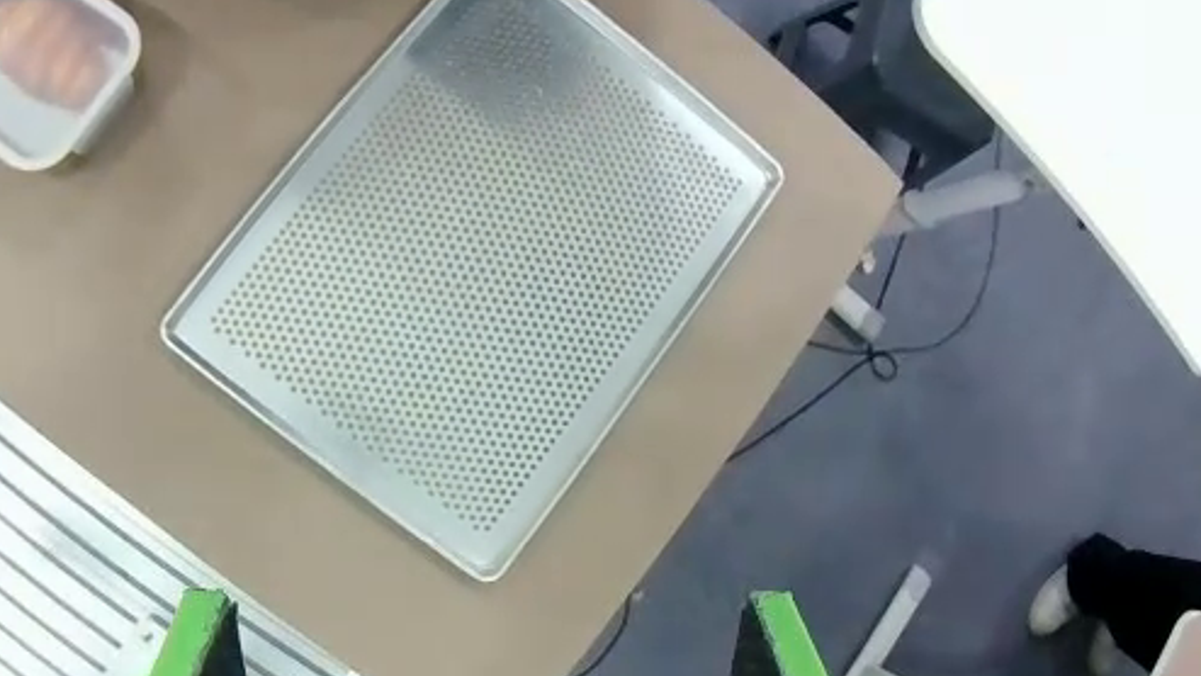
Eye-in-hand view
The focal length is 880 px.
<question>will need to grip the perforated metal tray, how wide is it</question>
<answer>0.41 m.</answer>
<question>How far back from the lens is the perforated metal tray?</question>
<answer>0.64 m.</answer>
